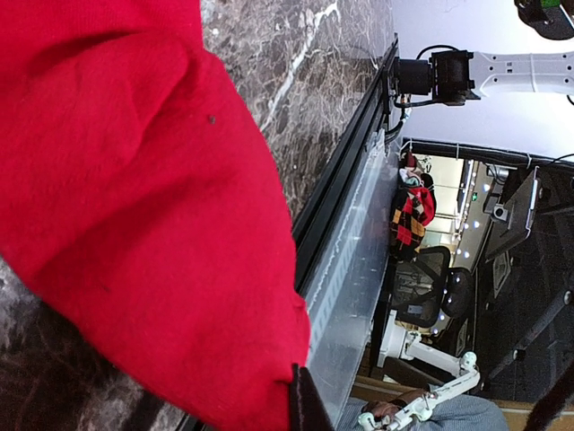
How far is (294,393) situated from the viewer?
71 millimetres

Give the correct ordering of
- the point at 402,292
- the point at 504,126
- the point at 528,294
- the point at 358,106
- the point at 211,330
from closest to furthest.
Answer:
the point at 211,330 < the point at 358,106 < the point at 504,126 < the point at 402,292 < the point at 528,294

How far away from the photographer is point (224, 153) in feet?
0.220

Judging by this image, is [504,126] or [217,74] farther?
[504,126]

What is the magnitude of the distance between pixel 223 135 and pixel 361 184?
25.0 cm

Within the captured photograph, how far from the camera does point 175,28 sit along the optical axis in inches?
2.47

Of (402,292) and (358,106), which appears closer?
(358,106)

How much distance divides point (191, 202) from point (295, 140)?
106 millimetres

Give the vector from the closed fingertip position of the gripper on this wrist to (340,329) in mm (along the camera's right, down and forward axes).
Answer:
(64, 70, 223)

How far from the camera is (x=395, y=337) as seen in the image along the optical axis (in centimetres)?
85.4

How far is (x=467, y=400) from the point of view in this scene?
77.0 centimetres

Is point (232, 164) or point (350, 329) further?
point (350, 329)

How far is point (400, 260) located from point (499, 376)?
4.528 metres

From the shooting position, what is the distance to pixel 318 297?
0.715 feet

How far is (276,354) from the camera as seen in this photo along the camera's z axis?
7.5 cm

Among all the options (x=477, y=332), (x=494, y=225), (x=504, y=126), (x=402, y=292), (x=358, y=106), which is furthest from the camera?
(x=477, y=332)

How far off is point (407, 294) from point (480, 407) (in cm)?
94.1

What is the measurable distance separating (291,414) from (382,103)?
1.409 ft

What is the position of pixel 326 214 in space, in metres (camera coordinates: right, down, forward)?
(0.034, -0.002, 0.219)

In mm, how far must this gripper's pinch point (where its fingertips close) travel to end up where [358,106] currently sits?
256

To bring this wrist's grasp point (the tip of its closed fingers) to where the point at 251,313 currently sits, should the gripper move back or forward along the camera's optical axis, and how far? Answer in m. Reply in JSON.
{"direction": "back", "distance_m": 0.019}

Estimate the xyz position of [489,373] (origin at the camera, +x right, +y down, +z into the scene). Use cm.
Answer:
(323.3, 241.8, 355.7)

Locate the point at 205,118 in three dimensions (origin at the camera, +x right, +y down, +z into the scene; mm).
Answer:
(-16, -21, 63)

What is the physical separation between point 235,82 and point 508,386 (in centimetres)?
489.7

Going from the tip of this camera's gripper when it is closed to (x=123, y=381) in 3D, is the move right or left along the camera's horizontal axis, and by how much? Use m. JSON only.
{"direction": "left", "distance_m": 0.047}

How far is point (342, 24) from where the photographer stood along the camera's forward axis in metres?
0.207

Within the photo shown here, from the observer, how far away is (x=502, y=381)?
315.3 cm
